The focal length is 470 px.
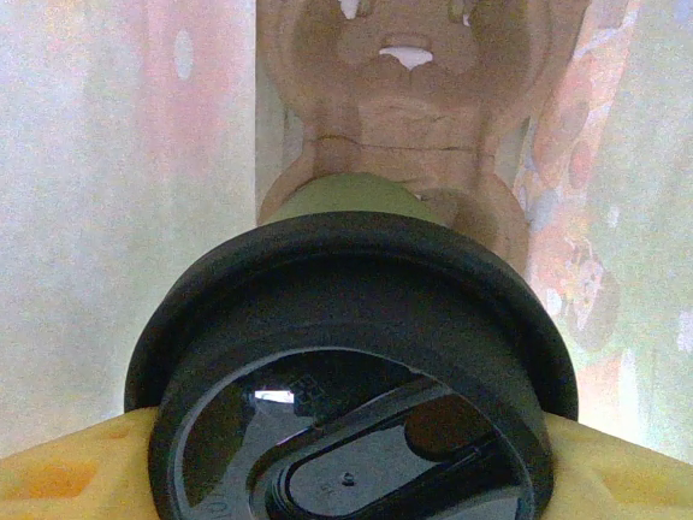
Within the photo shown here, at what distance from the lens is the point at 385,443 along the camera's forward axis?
0.256 feet

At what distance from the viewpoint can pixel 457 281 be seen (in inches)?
3.20

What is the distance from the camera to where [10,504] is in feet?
0.195

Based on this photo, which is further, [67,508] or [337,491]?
[337,491]

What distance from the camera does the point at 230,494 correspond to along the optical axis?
80mm

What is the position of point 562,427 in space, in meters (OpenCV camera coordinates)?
(0.038, 0.030, 0.083)

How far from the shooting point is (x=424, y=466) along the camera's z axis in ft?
0.262

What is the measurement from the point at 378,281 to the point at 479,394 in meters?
0.023

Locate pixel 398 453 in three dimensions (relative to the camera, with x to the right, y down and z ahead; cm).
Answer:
(0.9, 3.3, 7.9)

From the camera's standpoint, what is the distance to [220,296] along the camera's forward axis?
3.19 inches

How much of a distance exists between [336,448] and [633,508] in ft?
0.142

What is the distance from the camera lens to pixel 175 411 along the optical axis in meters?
0.071

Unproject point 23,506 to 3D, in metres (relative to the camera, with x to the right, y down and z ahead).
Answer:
(-0.042, 0.032, 0.059)

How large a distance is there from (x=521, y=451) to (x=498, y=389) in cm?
1.1

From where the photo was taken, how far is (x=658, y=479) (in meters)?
0.070

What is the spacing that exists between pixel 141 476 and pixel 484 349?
6.0cm

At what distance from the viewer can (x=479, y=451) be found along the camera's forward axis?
3.04 inches

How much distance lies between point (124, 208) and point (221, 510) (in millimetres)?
171
